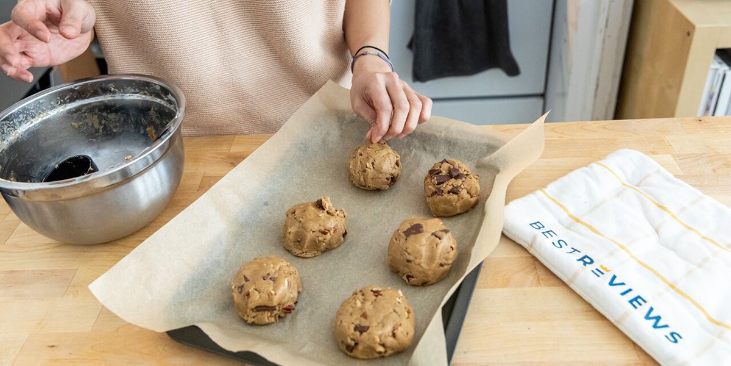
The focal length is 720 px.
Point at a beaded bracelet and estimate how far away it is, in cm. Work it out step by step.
Position in the image: (370, 52)
Edges: (350, 61), (390, 60)
Apparent size = sqrt((390 - 350)^2 + (61 - 60)^2) = 40 px
Physical size: about 5.5 cm
Distance from the camera = focal length * physical size / apparent size = 720 * 5.5 / 40 = 99.0 cm
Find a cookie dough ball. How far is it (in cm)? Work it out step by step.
Position in the image: (374, 322)
Edges: (335, 333), (413, 312)
Apparent size = sqrt((413 - 335)^2 + (333 - 312)^2) = 81 px
Physical size: about 8.0 cm
Distance from the camera = focal length * physical size / apparent size = 720 * 8.0 / 81 = 71.1 cm
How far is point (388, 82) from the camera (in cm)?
89.0
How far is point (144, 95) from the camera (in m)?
0.907
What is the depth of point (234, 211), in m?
0.863
